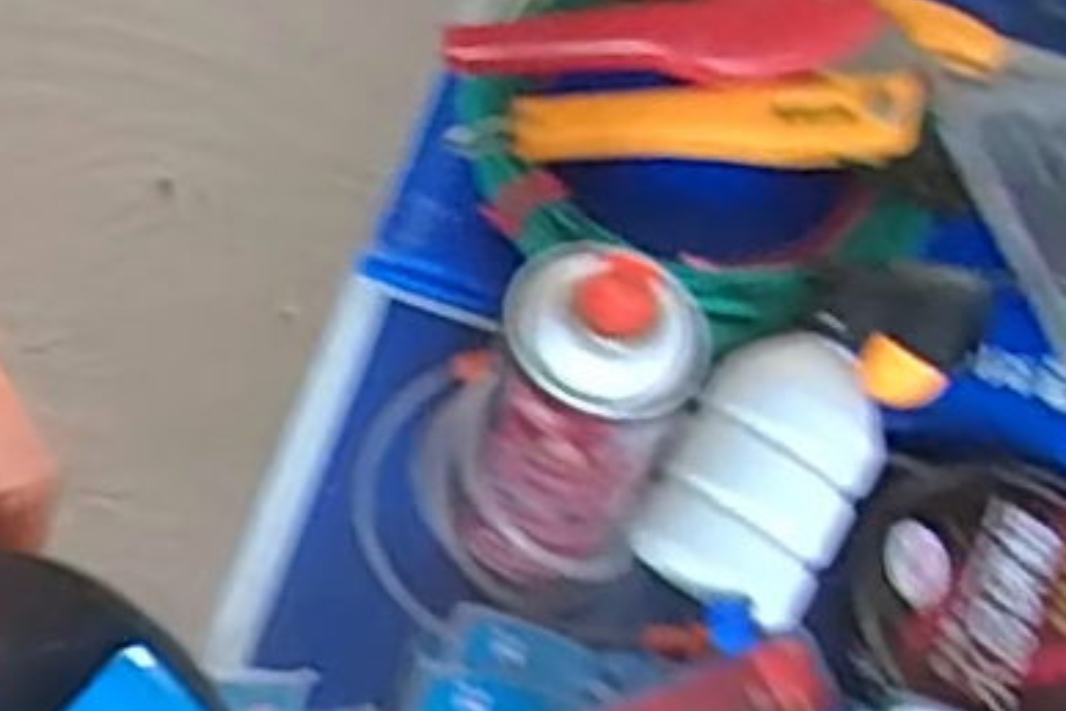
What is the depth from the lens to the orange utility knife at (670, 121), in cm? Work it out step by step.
Edges: (477, 139), (923, 118)
Actual span across the view ≈ 19.4 cm
Apparent span = √((923 − 477)² + (139 − 118)²) = 446 px
Focal length ≈ 1530 px
Depth = focal length × actual span / apparent span = 1530 × 19.4 / 446 = 66.6 cm
